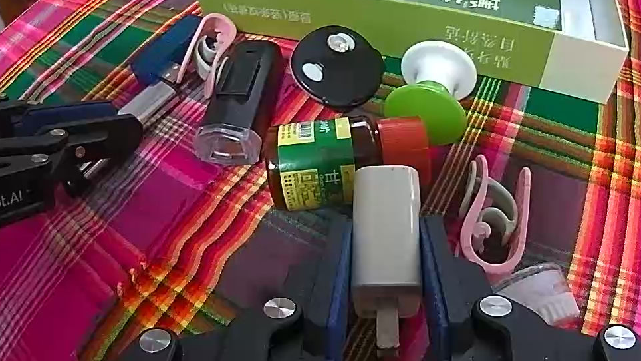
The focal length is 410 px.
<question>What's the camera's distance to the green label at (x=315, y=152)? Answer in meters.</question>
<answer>0.133 m</answer>
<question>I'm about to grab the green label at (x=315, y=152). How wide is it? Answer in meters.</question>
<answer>0.025 m</answer>
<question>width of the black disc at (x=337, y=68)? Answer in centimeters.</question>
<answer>4.2 cm</answer>
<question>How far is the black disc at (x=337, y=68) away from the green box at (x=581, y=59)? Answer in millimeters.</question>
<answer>114 mm</answer>
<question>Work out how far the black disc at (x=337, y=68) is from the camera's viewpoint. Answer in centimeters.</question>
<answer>18.4 cm</answer>
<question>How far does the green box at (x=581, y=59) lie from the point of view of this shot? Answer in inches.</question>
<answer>6.8 in</answer>
